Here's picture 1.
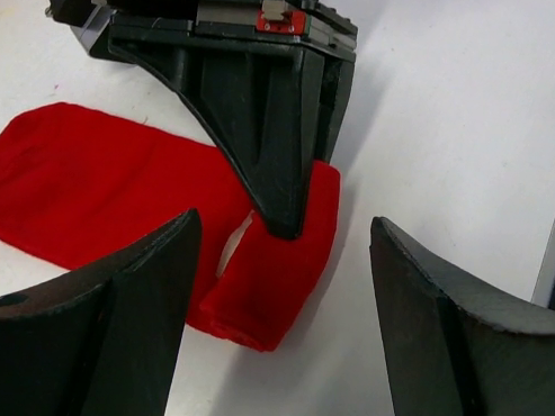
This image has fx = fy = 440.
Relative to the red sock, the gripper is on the right.
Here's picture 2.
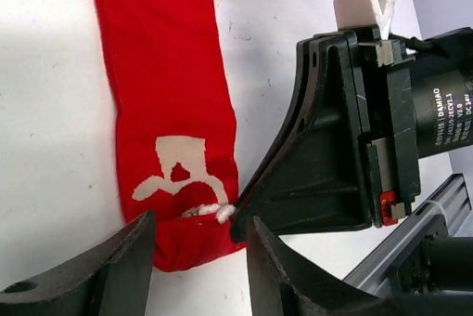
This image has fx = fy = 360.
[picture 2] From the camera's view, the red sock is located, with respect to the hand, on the left.
